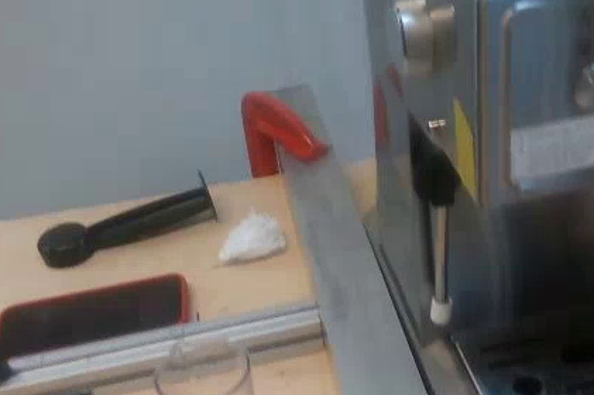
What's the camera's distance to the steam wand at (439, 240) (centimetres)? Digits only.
50.1
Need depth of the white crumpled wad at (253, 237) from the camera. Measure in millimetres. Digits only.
730
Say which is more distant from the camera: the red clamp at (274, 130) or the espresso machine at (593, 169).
red clamp
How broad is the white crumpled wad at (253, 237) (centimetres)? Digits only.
4.9
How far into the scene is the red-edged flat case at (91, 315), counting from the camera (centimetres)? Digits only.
66.9
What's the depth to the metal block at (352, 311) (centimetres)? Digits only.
59.0
